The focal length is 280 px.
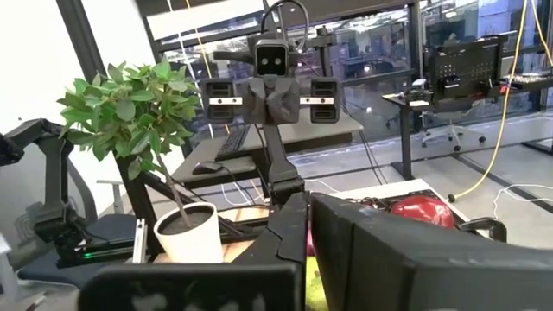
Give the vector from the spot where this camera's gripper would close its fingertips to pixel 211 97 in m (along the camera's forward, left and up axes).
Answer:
(0.272, 0.106, 0.098)

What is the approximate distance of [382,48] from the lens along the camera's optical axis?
3.436 metres

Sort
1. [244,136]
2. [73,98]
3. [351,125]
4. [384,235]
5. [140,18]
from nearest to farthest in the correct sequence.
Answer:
[384,235], [73,98], [351,125], [244,136], [140,18]

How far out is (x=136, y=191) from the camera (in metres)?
0.669

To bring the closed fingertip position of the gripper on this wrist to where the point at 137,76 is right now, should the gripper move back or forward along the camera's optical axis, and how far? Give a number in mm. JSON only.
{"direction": "forward", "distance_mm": 316}

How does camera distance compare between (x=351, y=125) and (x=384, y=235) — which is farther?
(x=351, y=125)

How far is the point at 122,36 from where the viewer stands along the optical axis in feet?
9.347

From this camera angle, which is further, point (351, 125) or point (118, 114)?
point (351, 125)

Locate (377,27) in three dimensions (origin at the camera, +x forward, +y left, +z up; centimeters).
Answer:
(336.7, -115.5, 155.1)

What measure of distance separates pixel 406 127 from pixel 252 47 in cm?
248.6

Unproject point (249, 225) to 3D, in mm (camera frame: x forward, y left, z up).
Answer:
(745, 86, -188)

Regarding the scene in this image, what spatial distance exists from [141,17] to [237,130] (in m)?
2.653

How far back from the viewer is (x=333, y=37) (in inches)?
49.97

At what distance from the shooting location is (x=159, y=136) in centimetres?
47.9

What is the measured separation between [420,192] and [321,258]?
2.491 feet

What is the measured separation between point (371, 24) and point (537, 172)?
7.468ft

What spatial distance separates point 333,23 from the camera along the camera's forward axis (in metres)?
3.365

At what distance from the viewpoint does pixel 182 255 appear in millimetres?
548

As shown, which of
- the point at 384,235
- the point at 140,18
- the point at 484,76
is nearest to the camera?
the point at 384,235

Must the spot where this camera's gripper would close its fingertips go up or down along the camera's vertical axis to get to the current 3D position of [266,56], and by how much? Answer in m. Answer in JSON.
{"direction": "up", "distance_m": 0.163}

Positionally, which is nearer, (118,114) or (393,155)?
(118,114)

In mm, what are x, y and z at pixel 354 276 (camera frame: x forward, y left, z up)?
(62, -16, -27)

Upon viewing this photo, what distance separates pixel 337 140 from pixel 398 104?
1635 millimetres

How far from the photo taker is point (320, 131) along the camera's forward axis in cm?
108.8

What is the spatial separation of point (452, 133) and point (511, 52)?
1.216m

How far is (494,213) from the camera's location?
6.463ft

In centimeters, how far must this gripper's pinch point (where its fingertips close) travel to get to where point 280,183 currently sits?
56.0
